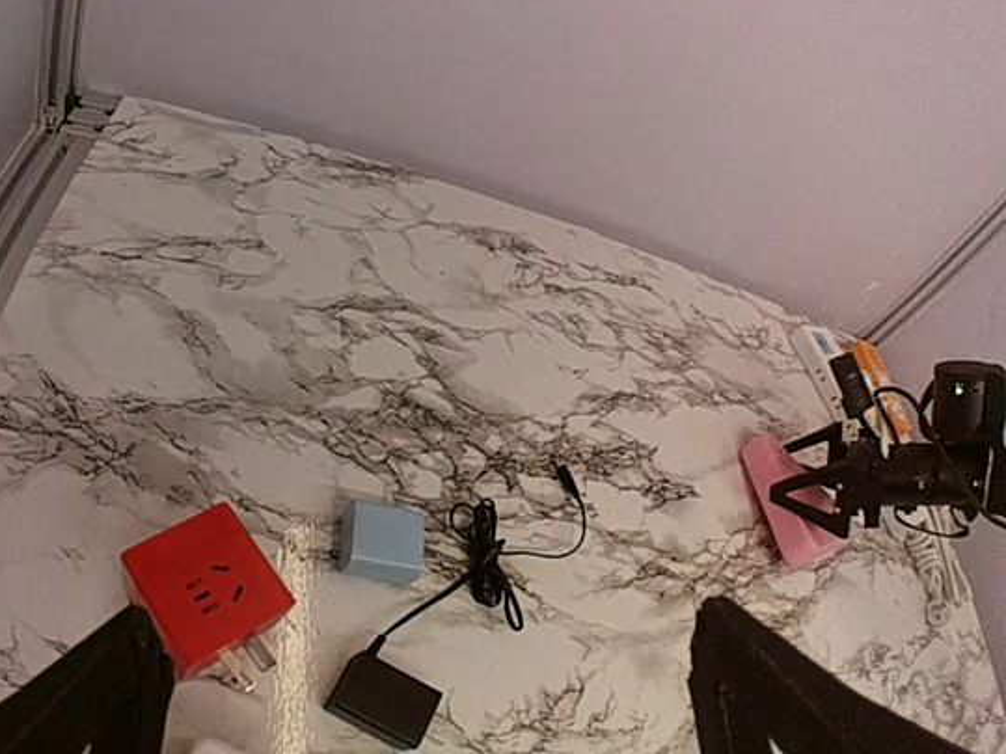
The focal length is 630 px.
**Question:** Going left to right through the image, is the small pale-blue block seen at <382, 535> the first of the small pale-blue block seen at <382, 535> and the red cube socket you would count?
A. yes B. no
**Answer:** B.

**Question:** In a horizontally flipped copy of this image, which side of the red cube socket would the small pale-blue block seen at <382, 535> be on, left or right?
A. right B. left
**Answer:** B.

